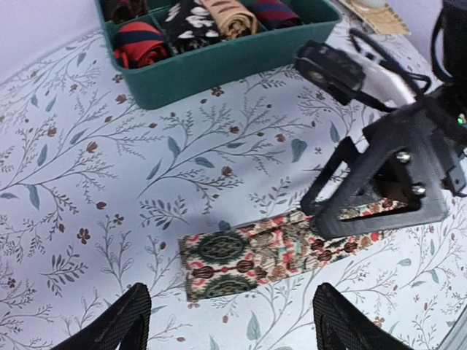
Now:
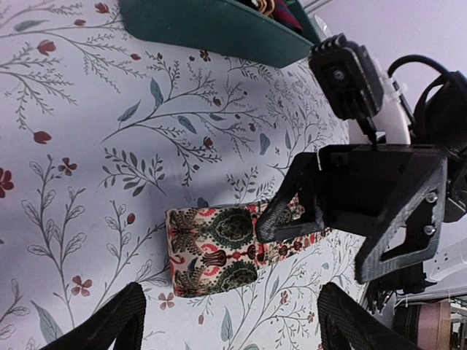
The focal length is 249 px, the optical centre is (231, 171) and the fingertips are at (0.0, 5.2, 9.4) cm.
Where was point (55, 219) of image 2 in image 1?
[115, 252]
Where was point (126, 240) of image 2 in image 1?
[160, 260]
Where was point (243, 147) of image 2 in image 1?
[269, 162]
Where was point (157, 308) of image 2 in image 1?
[185, 308]
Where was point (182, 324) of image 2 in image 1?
[206, 321]
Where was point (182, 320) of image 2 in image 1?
[206, 318]
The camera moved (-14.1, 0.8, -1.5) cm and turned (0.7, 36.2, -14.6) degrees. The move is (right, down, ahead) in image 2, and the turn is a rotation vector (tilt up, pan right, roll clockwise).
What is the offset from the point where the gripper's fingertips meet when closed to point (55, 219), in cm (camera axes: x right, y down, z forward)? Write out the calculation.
Match in image 1: (115, 252)
Lens distortion: large, but it has little effect on this depth
With the camera's turn undone = (115, 252) rotated by (-0.7, -36.2, 14.6) degrees = (-271, 238)
Disparity in x = -271 - 55 = -326 px
Pixels from centre = -271 - 231 = -502 px
Depth = (focal length * move right - pixels from centre * move ahead) / disparity = (249 * (-14.1) - (-502) * (-1.5)) / (-326) = (-3510.9 - 753) / (-326) = -4263.9 / (-326) = 13.1 cm
Right of the camera ~ -11.3 cm
Down from the camera ~ 3.1 cm
Offset = (right, down, depth) - fingertips = (-11.3, 3.1, 13.1) - (0.0, 5.2, 9.4) = (-11.3, -2.1, 3.7) cm
Between the fingers? no
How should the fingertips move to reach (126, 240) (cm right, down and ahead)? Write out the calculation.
Match in image 1: (160, 260)
Lens distortion: large, but it has little effect on this depth
With the camera's turn undone = (160, 260) rotated by (-0.7, -36.2, 14.6) degrees = (-132, 257)
Disparity in x = -132 - 126 = -258 px
Pixels from centre = -132 - 231 = -363 px
Depth = (focal length * move right - pixels from centre * move ahead) / disparity = (249 * (-14.1) - (-363) * (-1.5)) / (-258) = (-3510.9 - 544.5) / (-258) = -4055.4 / (-258) = 15.7 cm
Right of the camera ~ -7.2 cm
Down from the camera ~ 4.8 cm
Offset = (right, down, depth) - fingertips = (-7.2, 4.8, 15.7) - (0.0, 5.2, 9.4) = (-7.2, -0.4, 6.3) cm
Between the fingers? no
